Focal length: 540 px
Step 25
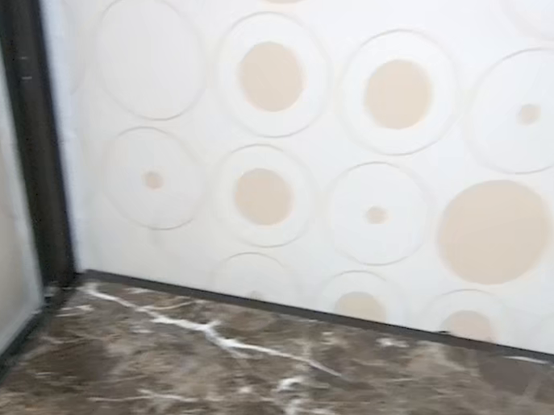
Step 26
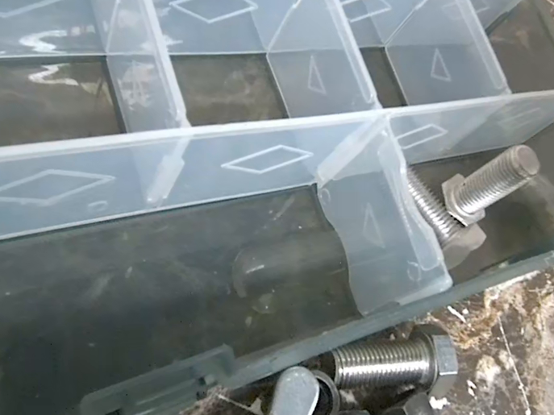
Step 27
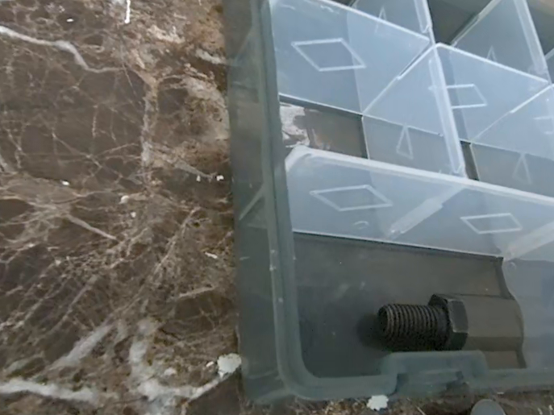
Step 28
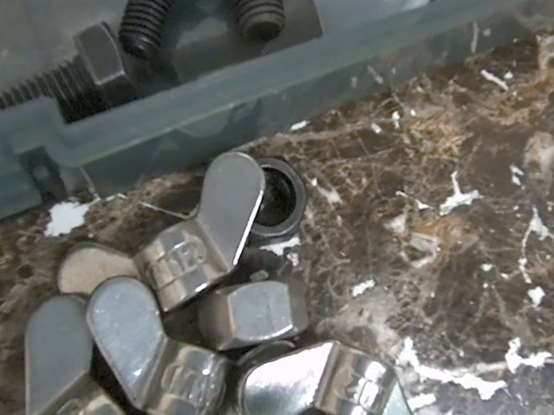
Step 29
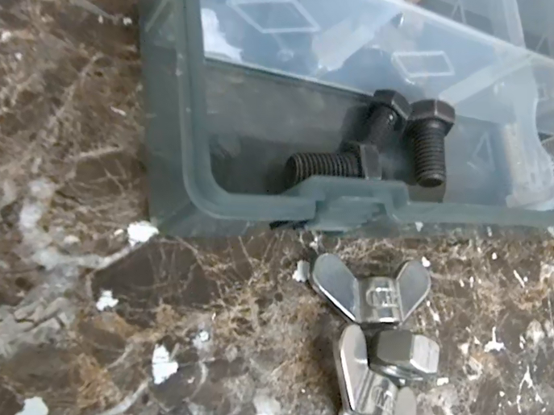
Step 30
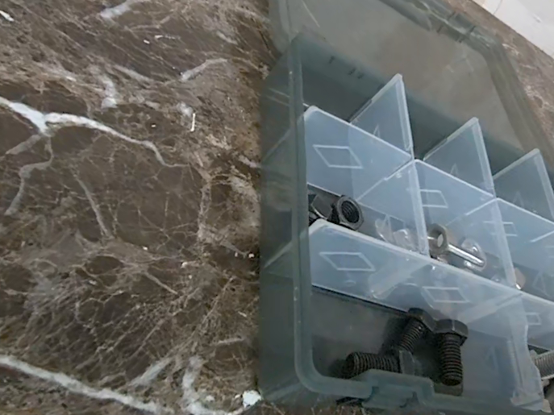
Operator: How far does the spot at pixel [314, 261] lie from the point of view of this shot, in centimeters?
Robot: 27.8 cm
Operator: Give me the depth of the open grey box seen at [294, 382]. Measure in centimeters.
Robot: 22.7 cm
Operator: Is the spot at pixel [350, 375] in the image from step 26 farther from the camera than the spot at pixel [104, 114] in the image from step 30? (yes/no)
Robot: no
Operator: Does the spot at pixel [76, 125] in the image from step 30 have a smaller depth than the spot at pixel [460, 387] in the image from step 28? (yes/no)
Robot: no
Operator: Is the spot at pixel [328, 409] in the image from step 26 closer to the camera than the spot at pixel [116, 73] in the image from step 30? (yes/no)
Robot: yes
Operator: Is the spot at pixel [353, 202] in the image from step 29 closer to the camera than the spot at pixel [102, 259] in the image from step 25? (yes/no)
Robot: yes
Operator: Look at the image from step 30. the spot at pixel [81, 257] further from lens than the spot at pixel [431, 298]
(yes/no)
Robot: no
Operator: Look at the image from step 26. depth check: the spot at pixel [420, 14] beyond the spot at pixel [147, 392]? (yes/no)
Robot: yes
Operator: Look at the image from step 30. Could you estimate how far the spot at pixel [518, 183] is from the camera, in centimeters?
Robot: 41.6 cm
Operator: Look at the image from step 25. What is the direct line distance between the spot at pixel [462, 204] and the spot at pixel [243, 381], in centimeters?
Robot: 24.6 cm
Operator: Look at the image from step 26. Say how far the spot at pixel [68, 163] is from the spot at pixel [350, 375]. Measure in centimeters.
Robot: 11.9 cm
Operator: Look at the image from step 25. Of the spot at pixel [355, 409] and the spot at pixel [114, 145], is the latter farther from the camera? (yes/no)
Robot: yes
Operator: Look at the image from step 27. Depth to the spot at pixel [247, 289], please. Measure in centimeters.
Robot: 19.2 cm
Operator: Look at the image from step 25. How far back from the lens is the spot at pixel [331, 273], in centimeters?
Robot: 55.0 cm
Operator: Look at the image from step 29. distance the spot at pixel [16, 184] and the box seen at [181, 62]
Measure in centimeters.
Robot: 5.9 cm
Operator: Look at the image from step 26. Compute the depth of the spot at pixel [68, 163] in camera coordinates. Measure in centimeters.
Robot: 14.9 cm
